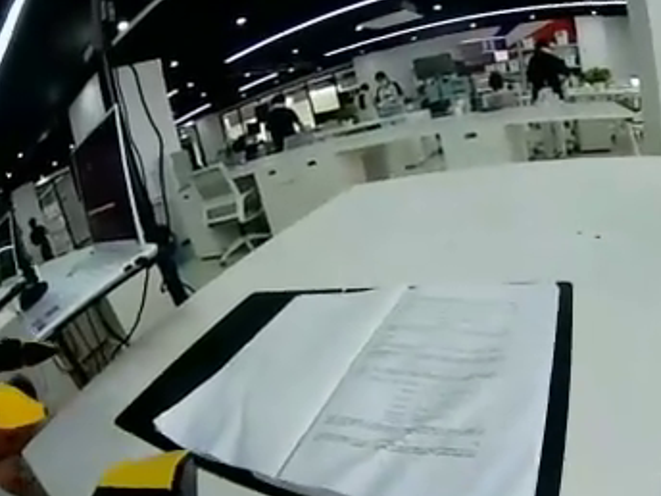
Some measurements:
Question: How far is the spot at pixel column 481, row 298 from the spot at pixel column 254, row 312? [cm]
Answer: Best guess: 34 centimetres.

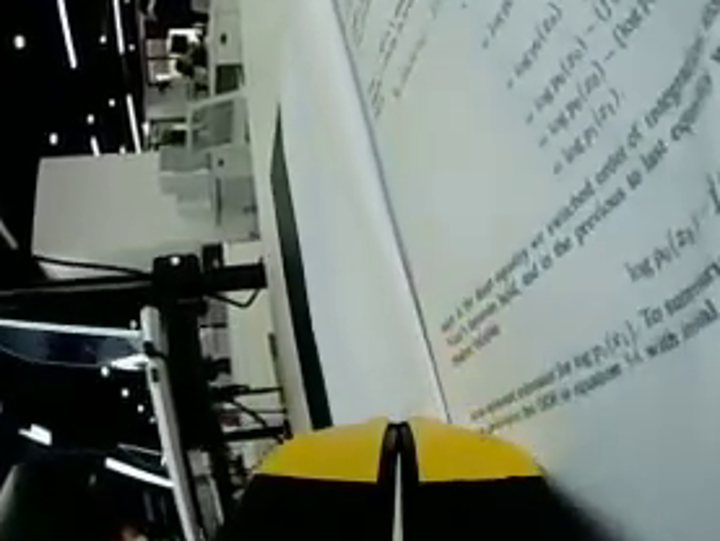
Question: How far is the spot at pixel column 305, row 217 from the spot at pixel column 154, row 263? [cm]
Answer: Best guess: 44 centimetres.

